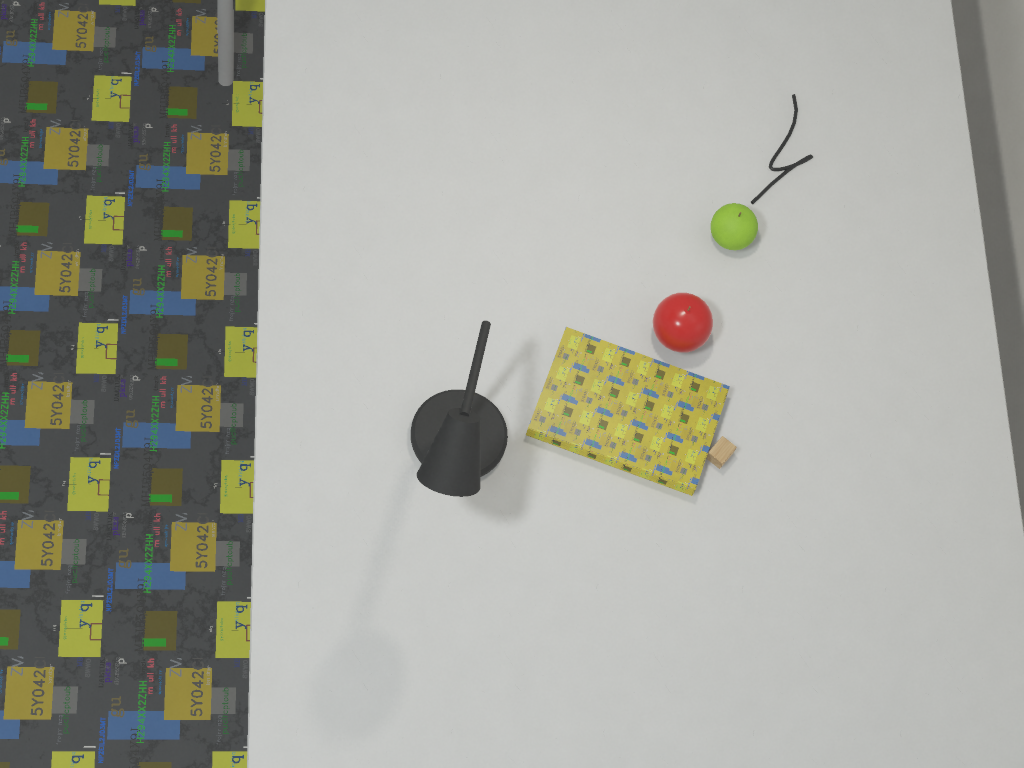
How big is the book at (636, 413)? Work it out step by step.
Physical span ≈ 23.9 cm
Opposite edges: (546, 381), (711, 441)
Apparent span = sqrt((711 - 546)^2 + (441 - 381)^2) = 176 px
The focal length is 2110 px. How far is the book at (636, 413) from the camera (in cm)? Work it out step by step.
Depth = focal length * physical span / apparent span = 2110 * 23.9 / 176 = 286.5 cm
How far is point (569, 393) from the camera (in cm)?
287.0
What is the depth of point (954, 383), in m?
2.975
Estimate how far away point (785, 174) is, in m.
3.080
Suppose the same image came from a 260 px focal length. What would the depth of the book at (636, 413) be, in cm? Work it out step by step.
Depth = focal length * physical span / apparent span = 260 * 23.9 / 176 = 35.3 cm
